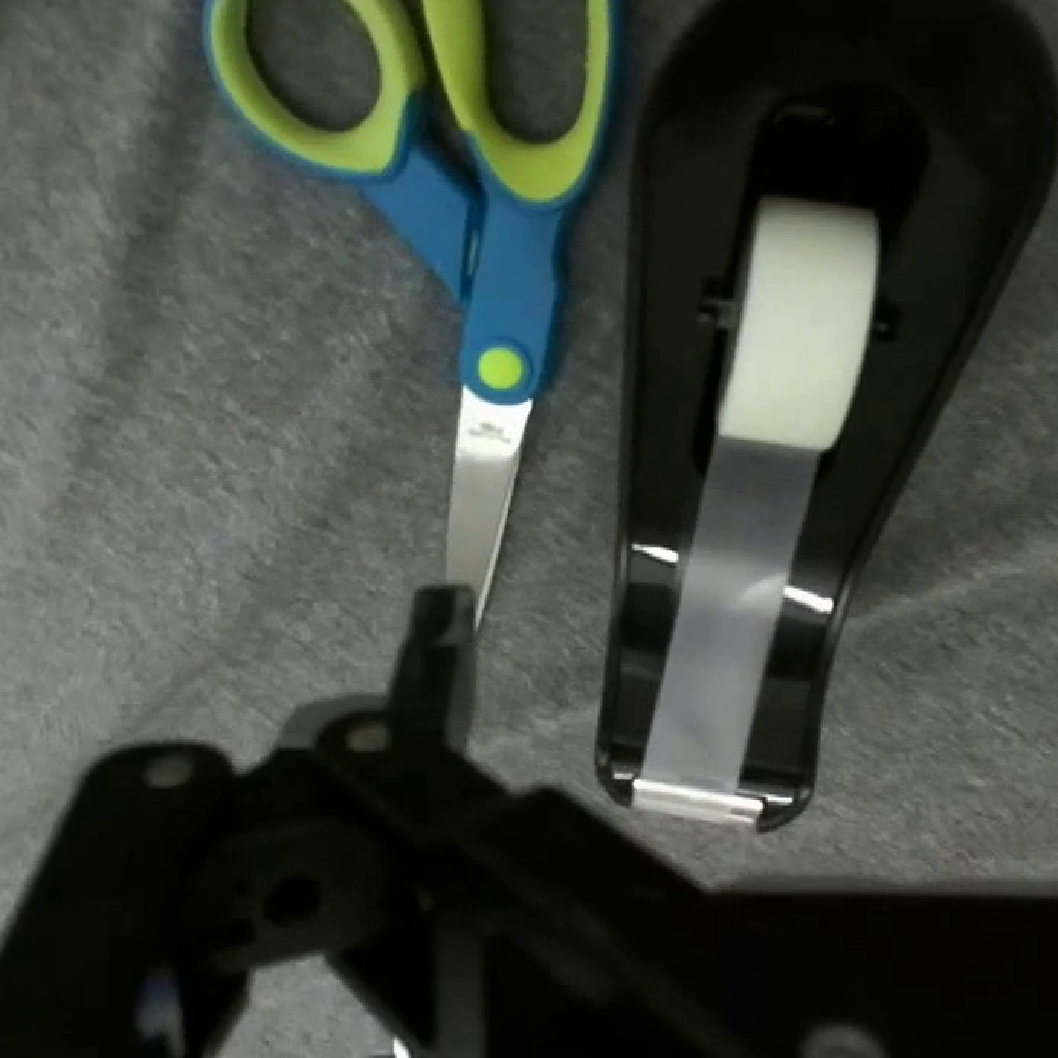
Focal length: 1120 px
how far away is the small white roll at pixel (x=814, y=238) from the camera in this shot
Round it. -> 7 in
